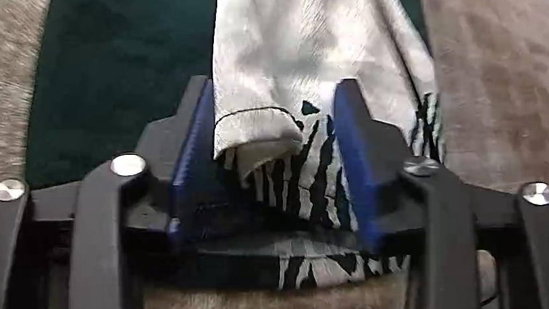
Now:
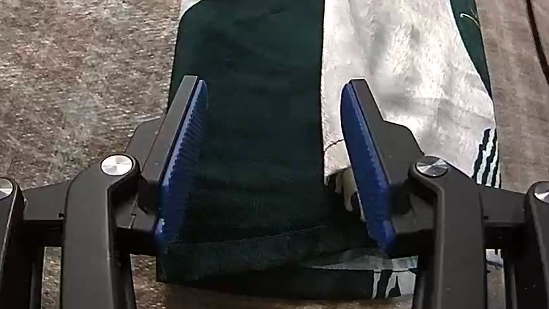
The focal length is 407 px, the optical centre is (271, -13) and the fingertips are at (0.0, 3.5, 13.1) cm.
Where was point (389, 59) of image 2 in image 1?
[295, 21]
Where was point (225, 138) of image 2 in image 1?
[97, 109]
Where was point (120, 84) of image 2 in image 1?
out of view
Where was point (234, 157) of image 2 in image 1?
[107, 130]
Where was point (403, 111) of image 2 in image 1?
[312, 76]
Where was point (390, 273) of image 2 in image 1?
[301, 260]
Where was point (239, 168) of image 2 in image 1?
[112, 141]
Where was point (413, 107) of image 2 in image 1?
[324, 71]
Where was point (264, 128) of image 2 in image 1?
[137, 98]
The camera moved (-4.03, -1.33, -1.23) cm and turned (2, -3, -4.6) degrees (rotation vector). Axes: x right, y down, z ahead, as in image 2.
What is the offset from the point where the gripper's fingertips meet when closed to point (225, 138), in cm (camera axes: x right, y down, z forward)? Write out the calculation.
Match in image 1: (97, 109)
Lens distortion: too large to triangulate
Estimated depth ~ 13.5 cm
Right of the camera ~ -1.6 cm
Down from the camera ~ 5.3 cm
Offset = (right, down, depth) - fingertips = (-1.6, 5.3, 13.5) - (0.0, 3.5, 13.1) = (-1.6, 1.8, 0.4) cm
Would closing now pinch that exact spot? no
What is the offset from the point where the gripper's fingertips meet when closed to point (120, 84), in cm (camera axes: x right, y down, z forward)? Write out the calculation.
Match in image 1: out of view, so can't triangulate
Estimated depth ~ 13.7 cm
Right of the camera ~ -5.5 cm
Down from the camera ~ 3.5 cm
Offset = (right, down, depth) - fingertips = (-5.5, 3.5, 13.7) - (0.0, 3.5, 13.1) = (-5.5, 0.0, 0.6) cm
Would closing now pinch that exact spot? no
